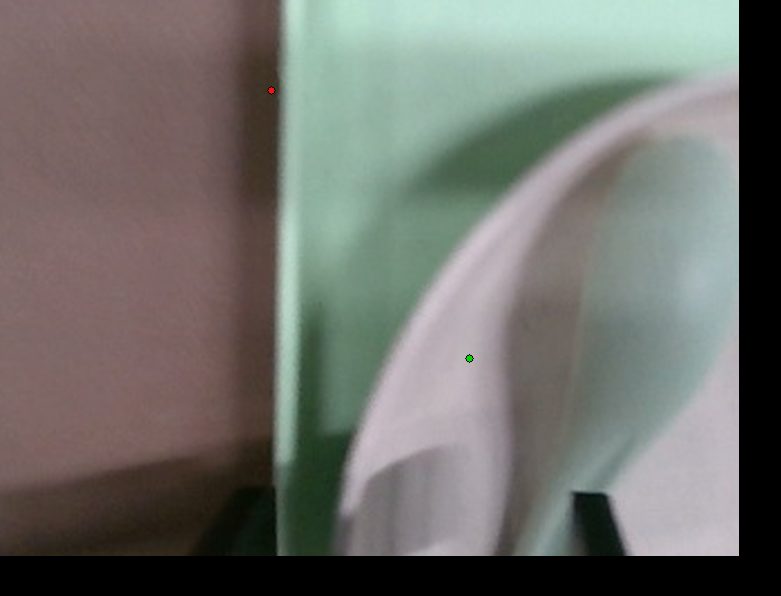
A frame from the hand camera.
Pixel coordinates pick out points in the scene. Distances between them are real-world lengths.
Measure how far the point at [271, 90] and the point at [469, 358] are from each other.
6.3 cm
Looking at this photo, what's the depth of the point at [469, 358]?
16.8 cm
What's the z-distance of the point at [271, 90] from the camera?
16.4 cm
